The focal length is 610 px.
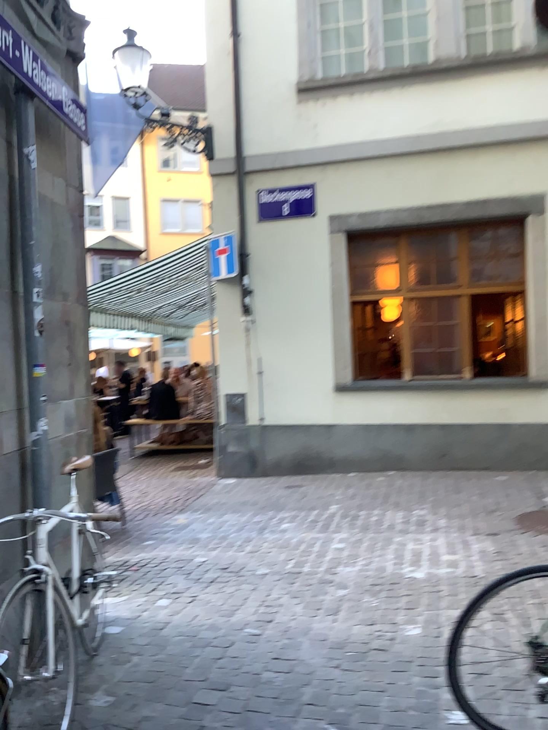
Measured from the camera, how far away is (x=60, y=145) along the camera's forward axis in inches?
126

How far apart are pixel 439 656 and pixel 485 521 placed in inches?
93.3

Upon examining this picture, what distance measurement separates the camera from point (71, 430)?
10.4 feet

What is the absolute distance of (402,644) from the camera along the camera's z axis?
9.51 feet

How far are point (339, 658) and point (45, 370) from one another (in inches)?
78.0

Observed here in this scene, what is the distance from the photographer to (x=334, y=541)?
4723 millimetres

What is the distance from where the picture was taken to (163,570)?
167 inches

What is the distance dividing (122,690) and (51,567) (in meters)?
0.76

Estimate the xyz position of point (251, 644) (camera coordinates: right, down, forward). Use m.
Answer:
(-0.11, 1.41, 2.98)

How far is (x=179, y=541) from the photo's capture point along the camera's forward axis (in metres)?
4.98

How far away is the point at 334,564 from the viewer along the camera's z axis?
417cm

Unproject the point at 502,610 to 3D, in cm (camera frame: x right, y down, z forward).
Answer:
(121, 133, 319)

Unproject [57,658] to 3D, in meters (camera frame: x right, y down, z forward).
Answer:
(-0.75, 1.05, 2.12)

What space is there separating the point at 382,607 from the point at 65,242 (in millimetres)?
2642

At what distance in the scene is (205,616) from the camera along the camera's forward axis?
3352mm

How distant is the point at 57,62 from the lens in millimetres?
3268

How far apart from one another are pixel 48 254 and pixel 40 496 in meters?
1.20
